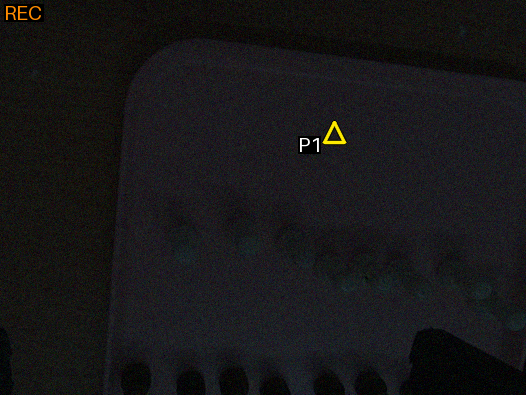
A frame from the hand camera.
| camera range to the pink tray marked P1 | 21.7 centimeters |
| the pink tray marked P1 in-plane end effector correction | 6.2 centimeters to the right / 1.1 centimeters up |
